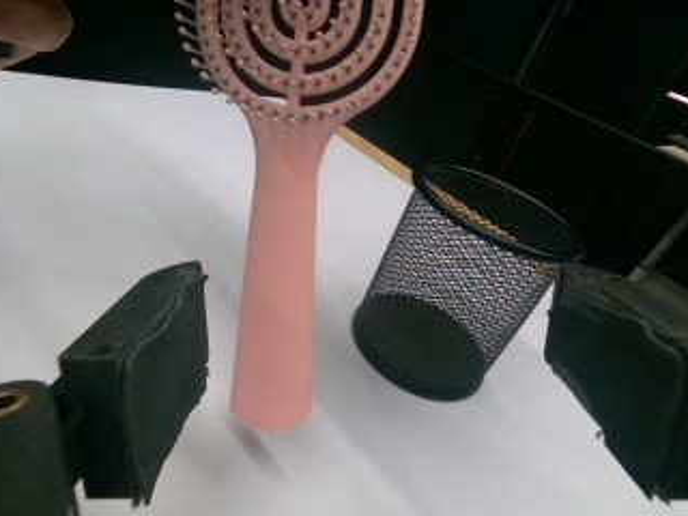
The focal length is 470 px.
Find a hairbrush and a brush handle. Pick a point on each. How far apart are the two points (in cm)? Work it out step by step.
Hairbrush: pixel (304, 59), depth ≈ 14.4 cm
Brush handle: pixel (276, 338), depth ≈ 16.0 cm
Difference across the image ≈ 9.0 cm
Depth difference = 16.0 − 14.4 = 1.6 cm
Straight-line distance = √(difference across the image² + depth difference²) = √(9.0² + 1.6²) = 9.1 cm
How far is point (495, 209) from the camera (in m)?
0.257
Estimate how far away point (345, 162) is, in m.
0.507
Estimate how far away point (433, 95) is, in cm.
150.1
